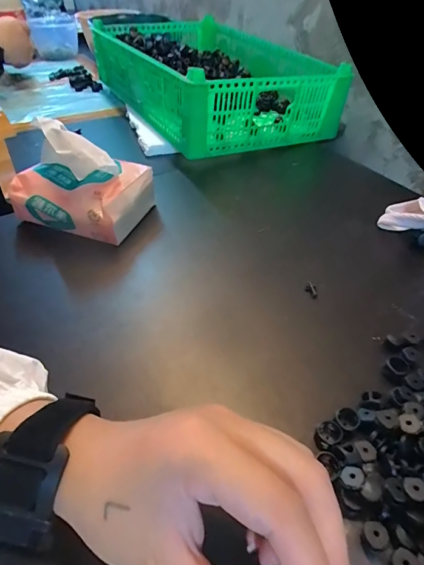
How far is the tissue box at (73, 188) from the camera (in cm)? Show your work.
Endpoints: (15, 174), (137, 224)
Actual span ≈ 14.8 cm
Apparent span = √((137 − 15)² + (224 − 174)²) = 132 px
Focal length ≈ 350 px
Depth = focal length × actual span / apparent span = 350 × 14.8 / 132 = 39.2 cm
